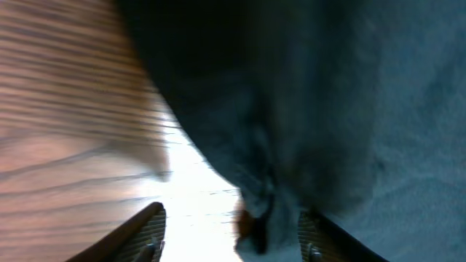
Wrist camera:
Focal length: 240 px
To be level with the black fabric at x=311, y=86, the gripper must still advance 1.7 centimeters.
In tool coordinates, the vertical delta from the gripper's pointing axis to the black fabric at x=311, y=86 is 4.8 centimeters up.
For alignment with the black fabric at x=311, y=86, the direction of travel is right.
